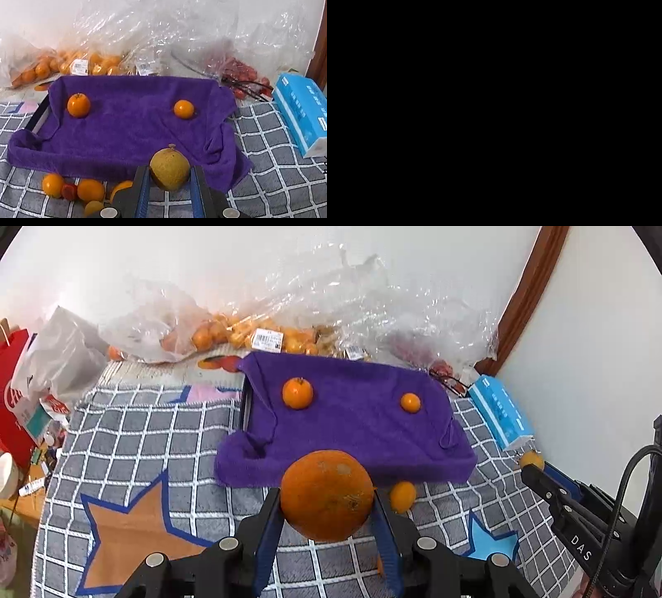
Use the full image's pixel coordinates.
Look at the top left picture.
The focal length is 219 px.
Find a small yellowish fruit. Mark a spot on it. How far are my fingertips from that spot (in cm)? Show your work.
Where the fingertips would meet: at (171, 176), depth: about 12.9 cm
Small yellowish fruit: at (169, 167), depth: about 11.3 cm
Ahead = object depth - fingertip depth = 11.3 - 12.9 = -1.6 cm
Right of the fingertips: about -0.1 cm
Down from the fingertips: about -1.0 cm
Total distance = sqrt(ahead^2 + right^2 + down^2) = sqrt((-1.6)^2 + (-0.1)^2 + (-1.0)^2) = 1.9 cm
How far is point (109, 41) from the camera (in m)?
0.461
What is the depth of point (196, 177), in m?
0.102
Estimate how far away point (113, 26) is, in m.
0.450
